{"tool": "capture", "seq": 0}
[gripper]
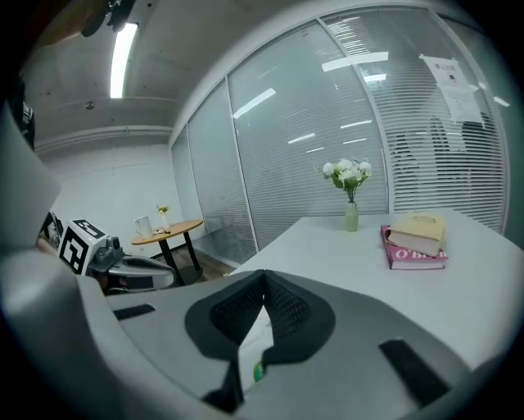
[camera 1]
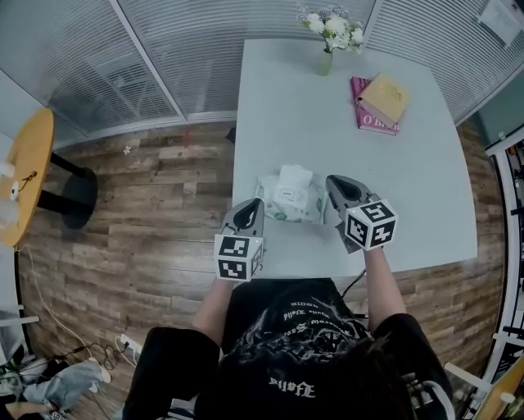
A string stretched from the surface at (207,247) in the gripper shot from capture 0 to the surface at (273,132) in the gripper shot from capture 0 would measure 212 cm.
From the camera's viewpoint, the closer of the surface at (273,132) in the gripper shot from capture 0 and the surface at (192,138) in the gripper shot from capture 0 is the surface at (273,132) in the gripper shot from capture 0.
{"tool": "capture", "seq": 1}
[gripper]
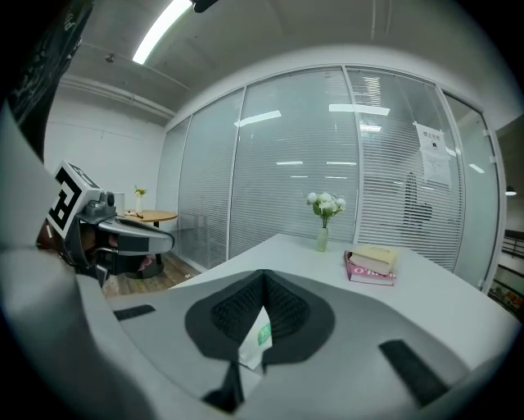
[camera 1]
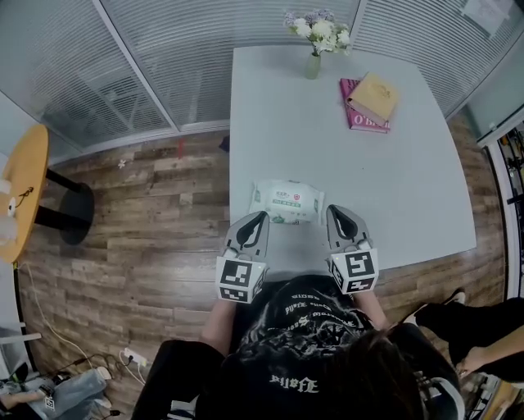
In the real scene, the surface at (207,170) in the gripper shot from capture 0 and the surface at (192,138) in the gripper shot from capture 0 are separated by 74 cm, point to point.
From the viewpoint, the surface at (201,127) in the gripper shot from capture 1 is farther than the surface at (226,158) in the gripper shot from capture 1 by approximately 24 cm.
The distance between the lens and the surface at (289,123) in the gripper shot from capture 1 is 94 cm.
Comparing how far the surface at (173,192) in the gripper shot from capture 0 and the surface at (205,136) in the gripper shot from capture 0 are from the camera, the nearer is the surface at (205,136) in the gripper shot from capture 0.
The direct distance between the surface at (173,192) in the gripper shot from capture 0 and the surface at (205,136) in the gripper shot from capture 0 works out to 187 cm.
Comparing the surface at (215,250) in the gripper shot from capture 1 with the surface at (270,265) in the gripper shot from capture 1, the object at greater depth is the surface at (215,250) in the gripper shot from capture 1.
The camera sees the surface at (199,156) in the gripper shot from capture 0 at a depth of 159 cm.
